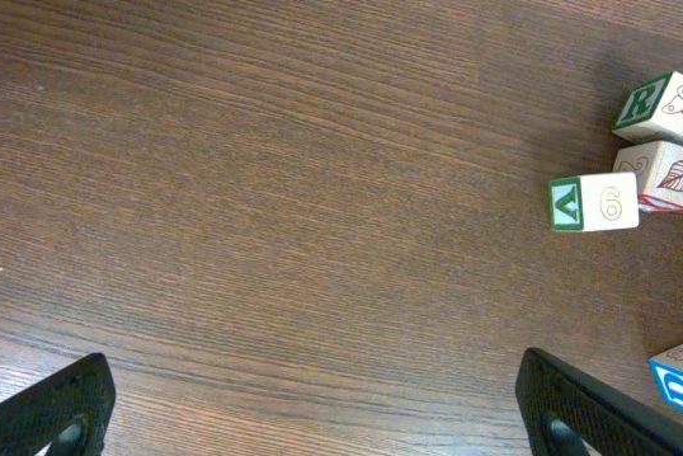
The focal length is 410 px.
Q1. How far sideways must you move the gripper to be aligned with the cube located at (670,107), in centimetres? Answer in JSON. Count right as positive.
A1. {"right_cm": 19.0}

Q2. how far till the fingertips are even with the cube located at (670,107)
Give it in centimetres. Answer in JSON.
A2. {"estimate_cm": 15.6}

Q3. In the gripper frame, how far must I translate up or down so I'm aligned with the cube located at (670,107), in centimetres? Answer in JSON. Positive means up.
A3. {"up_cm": 3.4}

